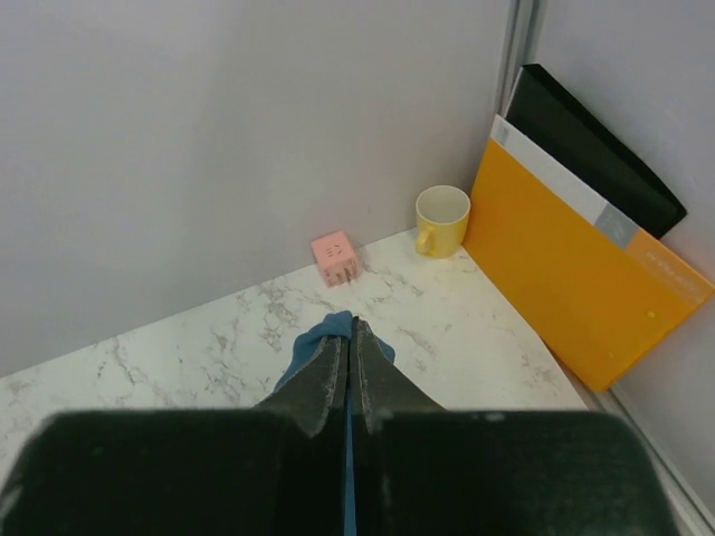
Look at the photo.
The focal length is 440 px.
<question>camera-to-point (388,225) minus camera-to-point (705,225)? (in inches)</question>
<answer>approximately 13.7 inches</answer>
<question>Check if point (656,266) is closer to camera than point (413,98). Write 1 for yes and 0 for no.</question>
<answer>1</answer>
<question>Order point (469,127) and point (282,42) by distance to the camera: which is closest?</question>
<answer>point (282,42)</answer>
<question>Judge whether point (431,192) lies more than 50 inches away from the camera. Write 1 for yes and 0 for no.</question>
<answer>0</answer>
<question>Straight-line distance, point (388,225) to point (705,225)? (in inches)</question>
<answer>approximately 17.3 inches</answer>
